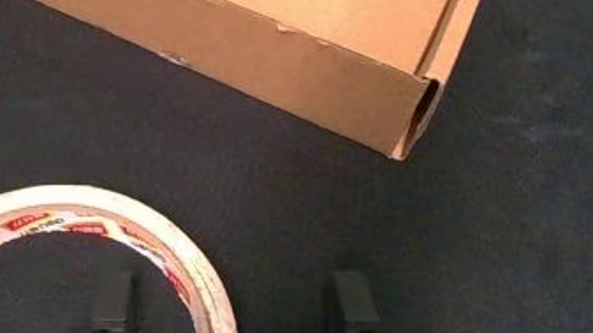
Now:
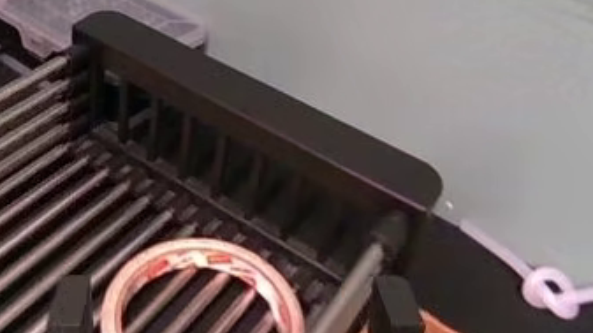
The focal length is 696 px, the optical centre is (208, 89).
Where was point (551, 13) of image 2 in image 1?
out of view
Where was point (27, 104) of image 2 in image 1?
out of view
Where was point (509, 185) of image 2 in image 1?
out of view
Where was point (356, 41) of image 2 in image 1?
out of view
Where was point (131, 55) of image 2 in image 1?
out of view
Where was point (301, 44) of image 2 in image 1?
out of view
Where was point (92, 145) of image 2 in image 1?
out of view
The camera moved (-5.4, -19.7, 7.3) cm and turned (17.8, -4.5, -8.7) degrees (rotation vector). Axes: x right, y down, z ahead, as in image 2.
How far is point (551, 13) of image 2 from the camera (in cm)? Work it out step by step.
Same point in image 1: out of view, so can't triangulate
Depth by eye ≈ 33.0 cm
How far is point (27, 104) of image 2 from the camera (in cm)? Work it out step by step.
Same point in image 1: out of view, so can't triangulate
Depth by eye ≈ 37.4 cm
